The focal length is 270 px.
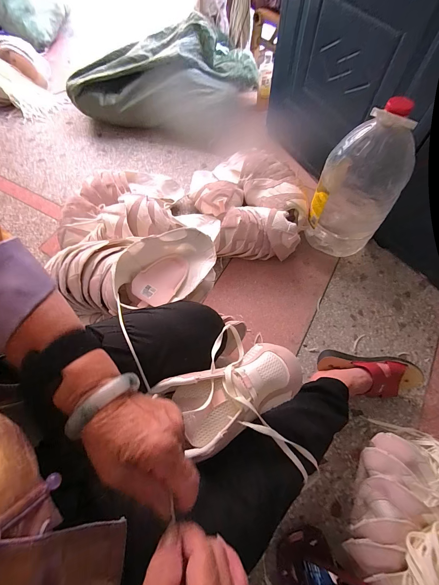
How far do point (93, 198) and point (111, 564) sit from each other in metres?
0.845

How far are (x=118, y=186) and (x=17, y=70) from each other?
0.992m

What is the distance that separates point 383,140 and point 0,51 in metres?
1.626

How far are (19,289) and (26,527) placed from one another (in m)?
0.158

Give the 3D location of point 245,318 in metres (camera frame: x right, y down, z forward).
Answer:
(0.077, 0.076, 0.791)

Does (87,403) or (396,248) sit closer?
(87,403)

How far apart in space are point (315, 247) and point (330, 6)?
615mm

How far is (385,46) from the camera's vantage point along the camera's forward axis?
0.611 meters

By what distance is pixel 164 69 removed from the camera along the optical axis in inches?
40.36

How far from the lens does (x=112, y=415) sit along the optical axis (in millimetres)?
208

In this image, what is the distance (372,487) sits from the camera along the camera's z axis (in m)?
0.506

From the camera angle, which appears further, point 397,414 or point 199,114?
point 199,114

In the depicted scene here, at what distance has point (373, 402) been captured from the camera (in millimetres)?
678

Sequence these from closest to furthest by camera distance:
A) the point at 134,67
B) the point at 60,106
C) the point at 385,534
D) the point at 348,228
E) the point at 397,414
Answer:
the point at 385,534 → the point at 397,414 → the point at 348,228 → the point at 134,67 → the point at 60,106

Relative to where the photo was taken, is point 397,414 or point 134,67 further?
point 134,67

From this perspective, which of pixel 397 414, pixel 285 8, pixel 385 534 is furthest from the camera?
pixel 285 8

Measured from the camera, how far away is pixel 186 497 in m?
0.212

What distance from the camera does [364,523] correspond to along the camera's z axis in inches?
18.14

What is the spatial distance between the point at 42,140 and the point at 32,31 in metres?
0.683

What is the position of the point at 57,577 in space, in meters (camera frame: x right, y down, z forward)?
(-0.123, 0.216, 0.205)

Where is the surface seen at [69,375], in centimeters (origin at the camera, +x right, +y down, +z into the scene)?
(-11.6, 6.4, 20.9)

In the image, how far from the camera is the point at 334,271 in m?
0.839

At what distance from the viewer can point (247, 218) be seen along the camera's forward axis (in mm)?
786
